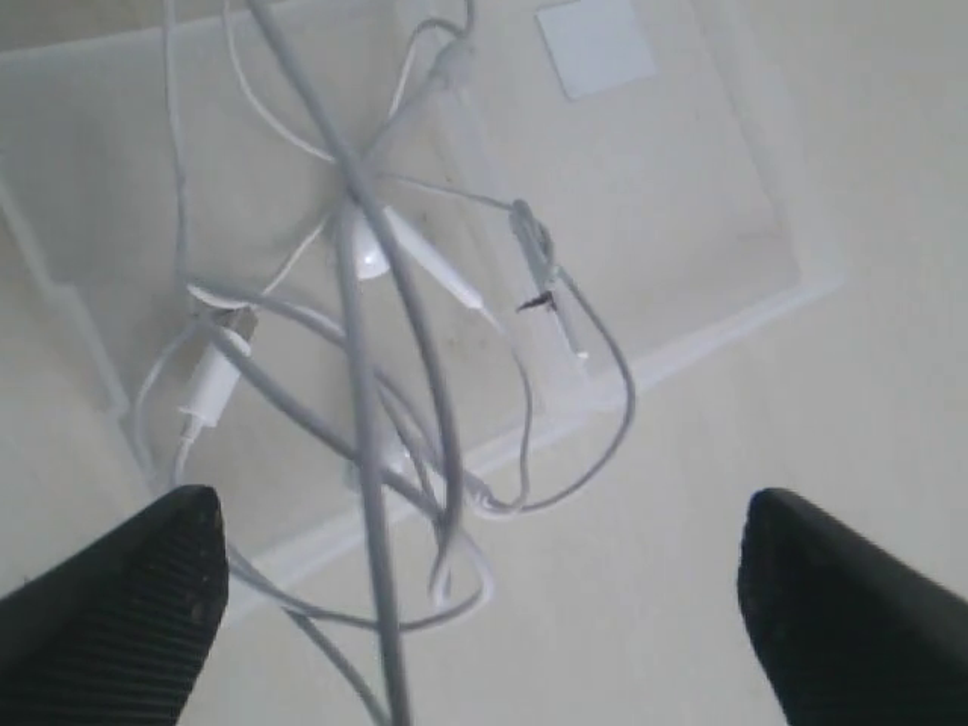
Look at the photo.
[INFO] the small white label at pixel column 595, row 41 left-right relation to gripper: right
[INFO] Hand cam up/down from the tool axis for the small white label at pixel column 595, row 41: up
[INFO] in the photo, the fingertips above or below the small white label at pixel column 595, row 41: below
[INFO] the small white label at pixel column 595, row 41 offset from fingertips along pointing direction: 12 centimetres
